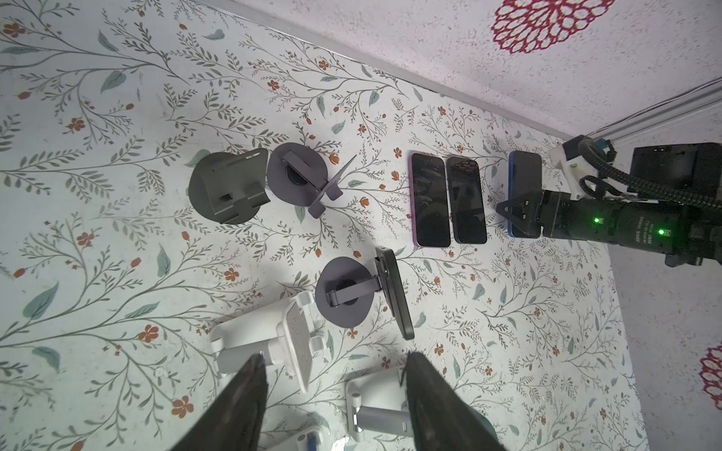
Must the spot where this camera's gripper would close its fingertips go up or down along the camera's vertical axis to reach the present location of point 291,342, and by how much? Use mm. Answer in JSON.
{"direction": "down", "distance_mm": 40}

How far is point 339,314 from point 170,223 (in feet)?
0.724

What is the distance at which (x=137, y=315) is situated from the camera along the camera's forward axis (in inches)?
9.89

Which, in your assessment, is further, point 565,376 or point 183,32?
point 565,376

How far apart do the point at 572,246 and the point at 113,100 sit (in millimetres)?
832

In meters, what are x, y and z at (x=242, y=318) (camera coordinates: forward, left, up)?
(0.278, 0.106, -0.097)

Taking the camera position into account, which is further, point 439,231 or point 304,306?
point 439,231

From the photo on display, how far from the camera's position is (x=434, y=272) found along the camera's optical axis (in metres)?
0.400

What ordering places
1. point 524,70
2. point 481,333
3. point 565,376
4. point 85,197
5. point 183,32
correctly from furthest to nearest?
point 524,70, point 565,376, point 481,333, point 183,32, point 85,197

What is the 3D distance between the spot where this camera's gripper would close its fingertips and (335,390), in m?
0.256

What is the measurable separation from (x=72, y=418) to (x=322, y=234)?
0.284 m

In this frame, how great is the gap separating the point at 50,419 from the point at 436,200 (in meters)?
0.495

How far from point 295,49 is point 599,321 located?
2.564 feet

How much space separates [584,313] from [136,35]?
2.873 ft

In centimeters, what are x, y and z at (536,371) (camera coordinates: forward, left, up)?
(44.3, -34.9, -24.3)

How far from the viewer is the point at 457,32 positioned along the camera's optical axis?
1.406ft

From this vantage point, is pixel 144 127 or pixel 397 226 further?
pixel 397 226

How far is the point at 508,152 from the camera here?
53.5 centimetres

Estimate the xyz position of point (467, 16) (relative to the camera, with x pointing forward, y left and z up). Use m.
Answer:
(0.404, -0.207, 0.311)

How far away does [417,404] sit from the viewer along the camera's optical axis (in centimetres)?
8.3

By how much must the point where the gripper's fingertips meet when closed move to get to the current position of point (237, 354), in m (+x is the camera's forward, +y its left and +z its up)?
(0.146, 0.095, -0.065)

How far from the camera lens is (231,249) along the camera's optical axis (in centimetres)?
29.6

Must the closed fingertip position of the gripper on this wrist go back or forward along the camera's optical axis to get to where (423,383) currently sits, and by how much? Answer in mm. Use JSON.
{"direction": "back", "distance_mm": 19}

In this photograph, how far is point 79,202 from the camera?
0.251 metres

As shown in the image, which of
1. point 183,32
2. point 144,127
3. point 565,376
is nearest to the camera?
point 144,127

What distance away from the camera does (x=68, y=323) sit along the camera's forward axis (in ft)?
0.758

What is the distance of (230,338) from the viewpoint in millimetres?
265
